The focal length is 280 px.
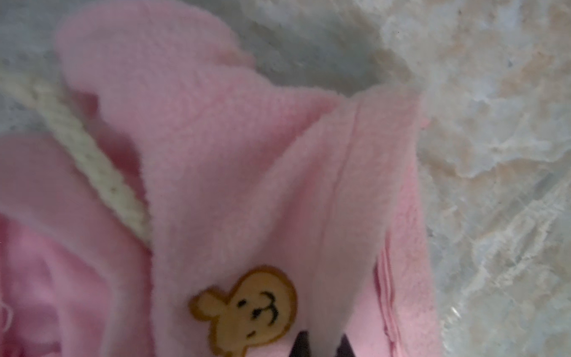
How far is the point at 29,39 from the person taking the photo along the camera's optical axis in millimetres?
99

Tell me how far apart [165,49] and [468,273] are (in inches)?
4.98

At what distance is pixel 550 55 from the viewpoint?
3.94 inches

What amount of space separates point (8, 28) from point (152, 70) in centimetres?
6.3

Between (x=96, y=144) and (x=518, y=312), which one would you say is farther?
(x=518, y=312)

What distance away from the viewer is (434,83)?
3.97 inches

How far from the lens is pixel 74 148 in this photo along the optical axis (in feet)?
0.242

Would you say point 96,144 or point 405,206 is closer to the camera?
point 96,144

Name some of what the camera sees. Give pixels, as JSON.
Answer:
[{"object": "pink garment", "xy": [228, 167]}]

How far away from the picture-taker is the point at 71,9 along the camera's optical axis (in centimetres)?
9.9

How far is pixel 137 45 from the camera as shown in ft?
0.242

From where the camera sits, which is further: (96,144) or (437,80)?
(437,80)

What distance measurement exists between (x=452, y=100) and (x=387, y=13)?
39mm

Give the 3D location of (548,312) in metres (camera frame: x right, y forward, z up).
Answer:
(0.113, 0.108, -0.054)

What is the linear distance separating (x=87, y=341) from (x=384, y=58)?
0.131 m

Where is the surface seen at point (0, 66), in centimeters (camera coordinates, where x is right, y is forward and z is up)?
(-8.6, 9.9, 3.2)

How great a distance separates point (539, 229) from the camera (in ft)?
0.345

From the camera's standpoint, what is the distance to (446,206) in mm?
104
